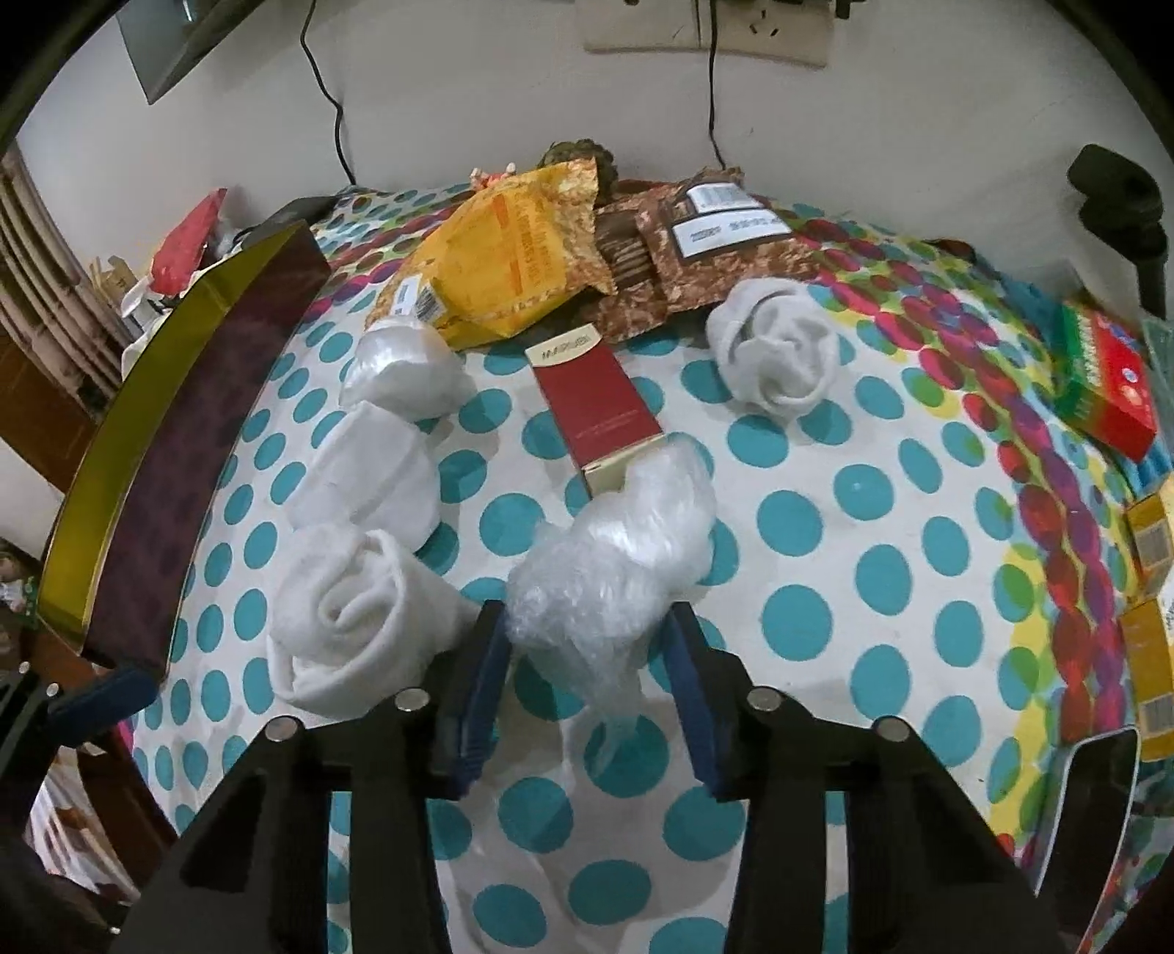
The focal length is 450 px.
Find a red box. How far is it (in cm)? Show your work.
Position in the image: (599, 404)
Endpoints: (558, 427), (634, 387)
Size in the image = sqrt((634 - 558)^2 + (427 - 387)^2) = 86 px
Physical size ≈ 2.9 cm
Distance from the camera = focal length * physical size / size in the image = 450 * 2.9 / 86 = 15.2 cm
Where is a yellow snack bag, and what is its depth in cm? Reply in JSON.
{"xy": [513, 257], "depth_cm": 17.2}
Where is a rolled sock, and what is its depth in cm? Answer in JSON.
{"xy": [352, 609], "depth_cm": 9.1}
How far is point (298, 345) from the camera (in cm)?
25.0
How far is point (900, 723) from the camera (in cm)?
6.3
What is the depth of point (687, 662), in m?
0.093
